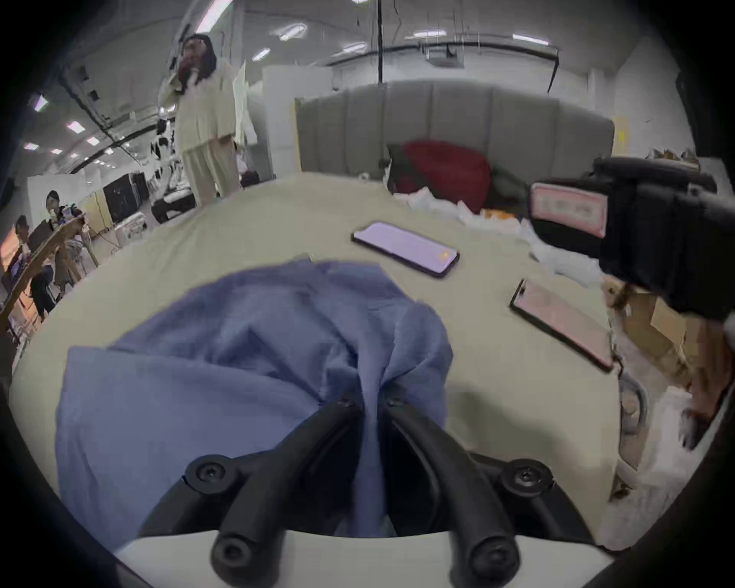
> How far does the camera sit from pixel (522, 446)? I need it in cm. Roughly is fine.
11 cm.
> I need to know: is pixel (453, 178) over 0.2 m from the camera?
Yes.
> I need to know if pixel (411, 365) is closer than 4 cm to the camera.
No.
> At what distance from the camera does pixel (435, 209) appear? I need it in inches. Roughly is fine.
17 in.
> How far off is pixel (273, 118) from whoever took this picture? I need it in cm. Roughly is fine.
193 cm.
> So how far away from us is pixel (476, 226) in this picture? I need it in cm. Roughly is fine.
38 cm.
